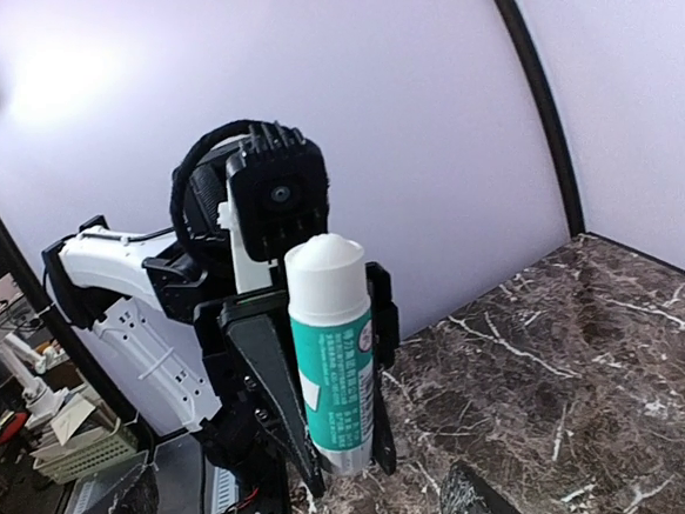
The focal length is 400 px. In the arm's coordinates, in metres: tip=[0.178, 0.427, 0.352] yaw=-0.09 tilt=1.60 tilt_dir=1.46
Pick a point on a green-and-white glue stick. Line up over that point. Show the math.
Green-and-white glue stick: pixel (326, 271)
Where the gripper would land: below the image
Error right in the image ≈ 0.027 m
Error up in the image ≈ 0.029 m
Image right, in the arm's axes = (cos(yaw), sin(yaw)) = (cos(-0.09), sin(-0.09)) = (0.996, -0.090)
Image up, in the arm's axes = (-sin(yaw), cos(yaw)) = (0.090, 0.996)
Move = error right × image right + error up × image up = 0.027 × (0.996, -0.090) + 0.029 × (0.090, 0.996) = (0.030, 0.026) m
Target = tip + move = (0.178, 0.427) + (0.030, 0.026) = (0.208, 0.453) m
Length of the move = √(0.030² + 0.026²) = 0.040 m
Lined up before the move (within 0.02 m)? 0.040 ≥ 0.02, so no
